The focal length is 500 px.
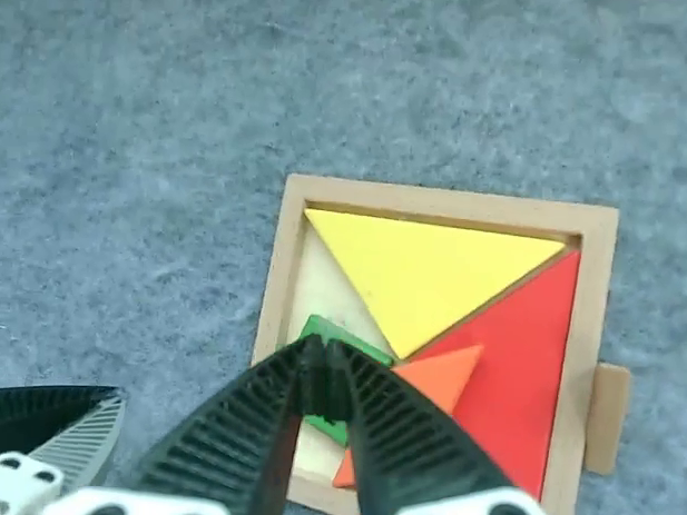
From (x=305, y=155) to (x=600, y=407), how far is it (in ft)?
0.463

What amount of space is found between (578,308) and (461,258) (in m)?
0.040

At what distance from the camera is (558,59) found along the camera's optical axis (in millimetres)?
178

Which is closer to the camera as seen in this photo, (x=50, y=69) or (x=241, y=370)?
(x=241, y=370)

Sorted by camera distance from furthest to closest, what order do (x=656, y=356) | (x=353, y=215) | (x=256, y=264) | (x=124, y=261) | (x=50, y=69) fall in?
(x=50, y=69) → (x=124, y=261) → (x=256, y=264) → (x=353, y=215) → (x=656, y=356)

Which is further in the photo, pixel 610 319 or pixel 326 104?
pixel 326 104

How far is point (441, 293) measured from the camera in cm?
17.5

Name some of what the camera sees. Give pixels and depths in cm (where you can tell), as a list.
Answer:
- smaller orange triangle (437, 378): 16.8 cm
- green square (337, 332)
- red triangle (526, 365): 16.4 cm
- yellow triangle (424, 264): 17.8 cm
- square wooden tray (276, 278): 19.8 cm

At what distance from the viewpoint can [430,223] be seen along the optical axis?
0.183m

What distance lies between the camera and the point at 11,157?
0.265 m

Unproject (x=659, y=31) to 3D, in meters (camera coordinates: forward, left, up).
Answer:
(0.168, -0.108, 0.077)

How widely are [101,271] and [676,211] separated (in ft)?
0.768

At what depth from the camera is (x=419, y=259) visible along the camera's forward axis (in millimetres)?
179

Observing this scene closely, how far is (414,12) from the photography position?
0.199 m

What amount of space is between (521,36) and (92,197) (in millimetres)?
201

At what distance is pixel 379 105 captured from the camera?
0.655 ft

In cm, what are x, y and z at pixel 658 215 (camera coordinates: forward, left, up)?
(16.2, -10.3, 1.4)

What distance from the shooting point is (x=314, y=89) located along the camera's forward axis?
21.0 cm
